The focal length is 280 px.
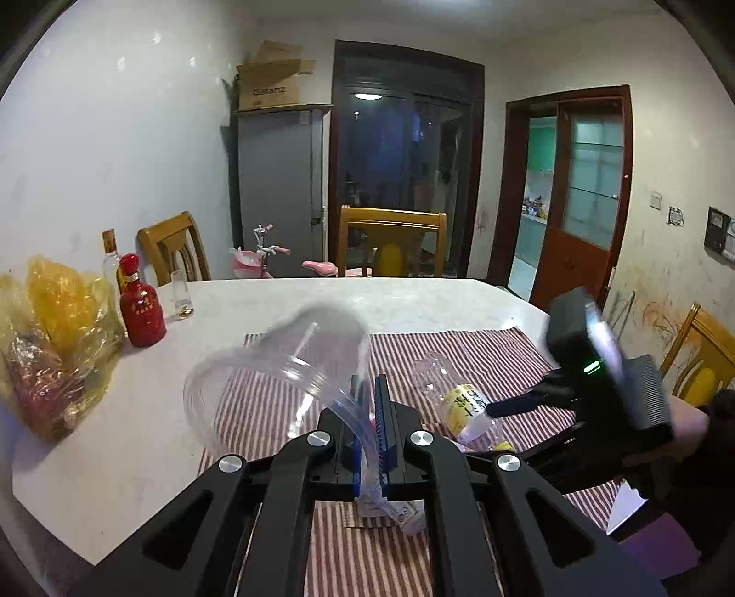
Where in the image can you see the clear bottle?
(460, 404)

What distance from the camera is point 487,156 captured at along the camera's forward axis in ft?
7.927

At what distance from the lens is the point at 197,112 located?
3.245 ft

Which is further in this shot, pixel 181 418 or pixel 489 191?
pixel 489 191

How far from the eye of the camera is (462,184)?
8.703 ft

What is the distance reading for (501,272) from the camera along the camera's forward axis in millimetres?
3003

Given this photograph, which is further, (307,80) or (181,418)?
(307,80)

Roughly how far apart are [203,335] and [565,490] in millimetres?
623

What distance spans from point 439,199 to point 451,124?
0.861 meters

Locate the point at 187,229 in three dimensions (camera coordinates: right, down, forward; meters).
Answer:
(-0.818, -0.370, 1.068)

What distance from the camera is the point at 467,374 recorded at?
18.18 inches

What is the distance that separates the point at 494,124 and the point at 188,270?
2.992 metres

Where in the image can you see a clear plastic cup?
[285,368]

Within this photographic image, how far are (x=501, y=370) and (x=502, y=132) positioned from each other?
2935 millimetres

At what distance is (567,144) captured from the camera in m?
1.631

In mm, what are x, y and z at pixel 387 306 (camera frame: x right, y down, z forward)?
(51, -11, 692)

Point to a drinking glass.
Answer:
(182, 294)

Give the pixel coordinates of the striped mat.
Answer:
[257,409]

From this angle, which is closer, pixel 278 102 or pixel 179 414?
pixel 179 414

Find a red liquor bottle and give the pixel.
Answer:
(143,307)

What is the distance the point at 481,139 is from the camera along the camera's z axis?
233.8 cm

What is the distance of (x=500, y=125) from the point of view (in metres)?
2.249
